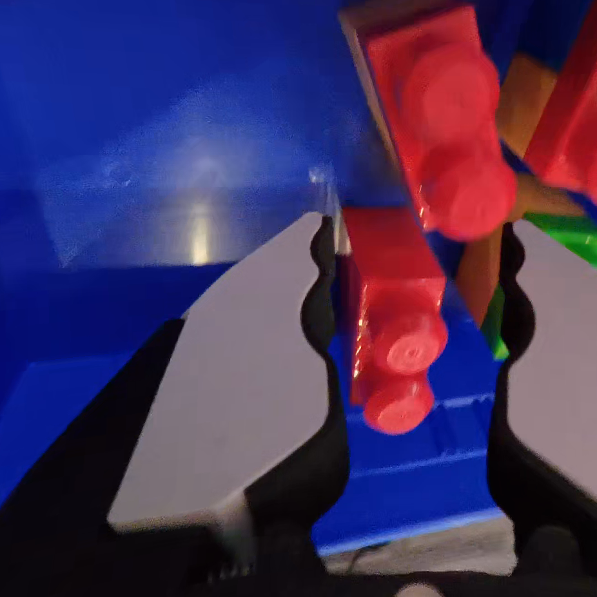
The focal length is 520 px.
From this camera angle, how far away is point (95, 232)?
0.231 meters

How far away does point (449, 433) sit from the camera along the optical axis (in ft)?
0.735

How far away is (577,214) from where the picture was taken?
189 millimetres

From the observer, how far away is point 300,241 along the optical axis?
0.384 ft

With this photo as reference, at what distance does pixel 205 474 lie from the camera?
7.4cm

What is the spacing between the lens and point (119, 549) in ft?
0.225

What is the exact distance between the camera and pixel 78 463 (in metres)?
0.079

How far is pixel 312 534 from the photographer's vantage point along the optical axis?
20.0 cm
